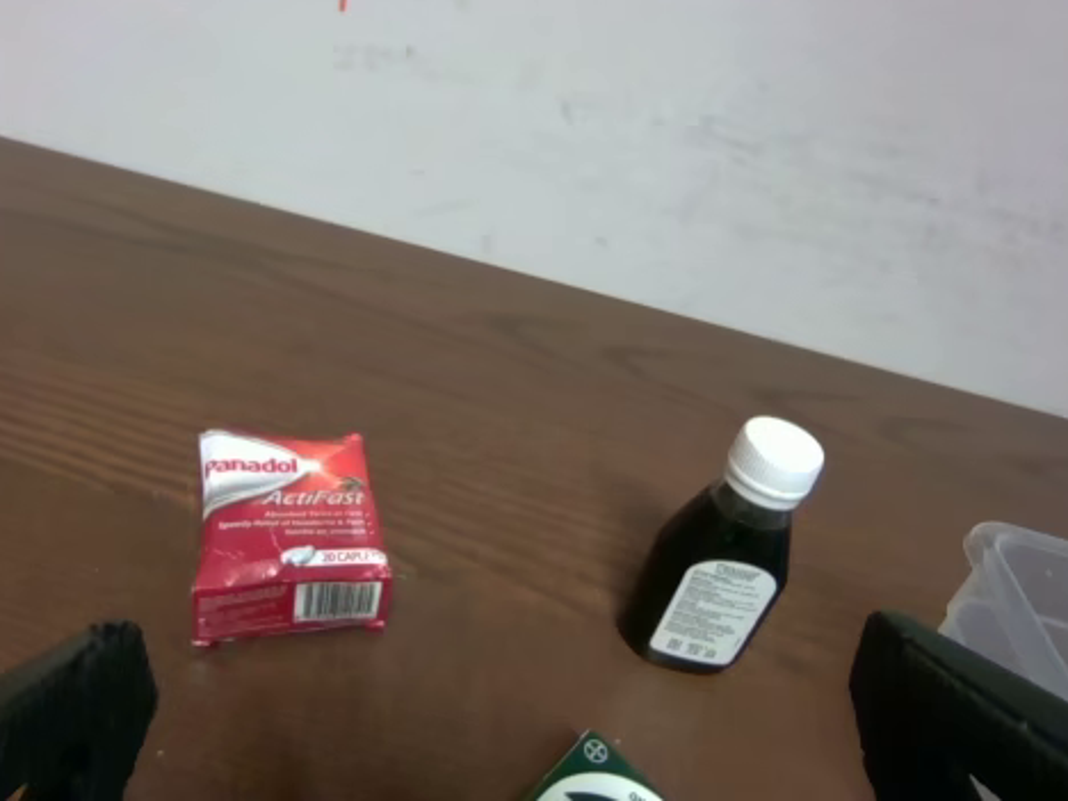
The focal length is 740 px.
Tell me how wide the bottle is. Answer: roughly 4.6 centimetres
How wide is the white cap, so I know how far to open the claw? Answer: roughly 3.0 centimetres
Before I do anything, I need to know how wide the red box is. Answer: roughly 6.4 centimetres
